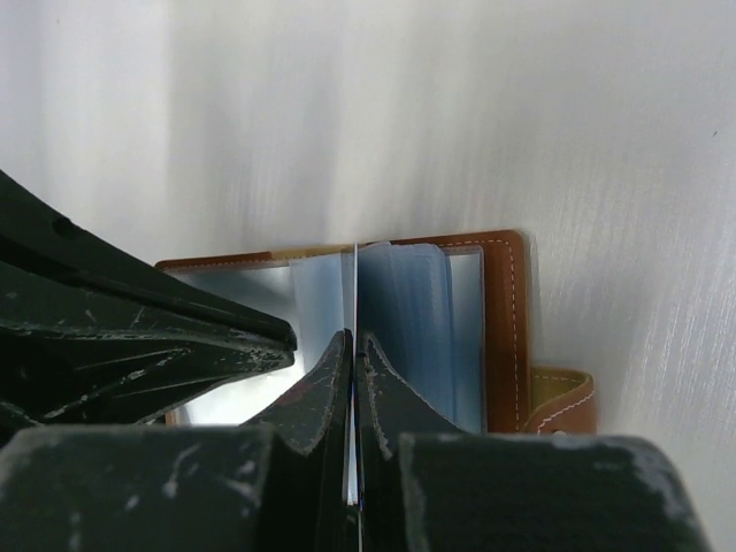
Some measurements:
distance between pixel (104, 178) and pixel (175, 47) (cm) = 11
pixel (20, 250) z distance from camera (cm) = 12
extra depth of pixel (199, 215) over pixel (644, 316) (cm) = 12
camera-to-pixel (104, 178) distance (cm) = 29
